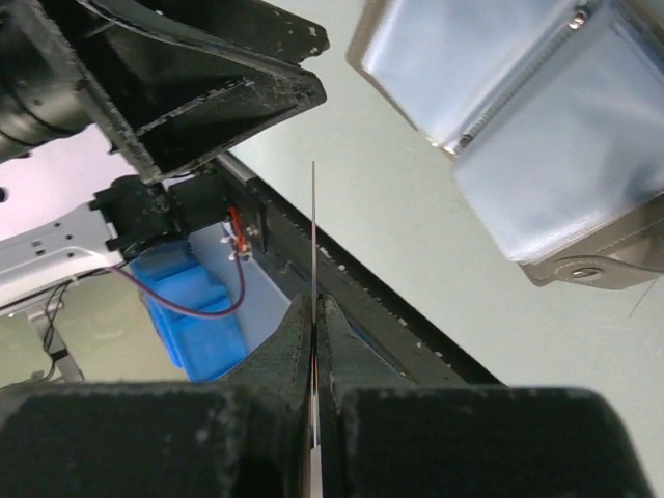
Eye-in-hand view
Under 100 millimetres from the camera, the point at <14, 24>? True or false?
false
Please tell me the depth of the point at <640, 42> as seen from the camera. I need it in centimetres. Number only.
14.4
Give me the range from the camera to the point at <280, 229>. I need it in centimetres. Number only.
46.2
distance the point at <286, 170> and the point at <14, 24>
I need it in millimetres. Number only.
243
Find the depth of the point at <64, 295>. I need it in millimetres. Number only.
845
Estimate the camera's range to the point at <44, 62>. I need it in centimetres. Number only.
18.4
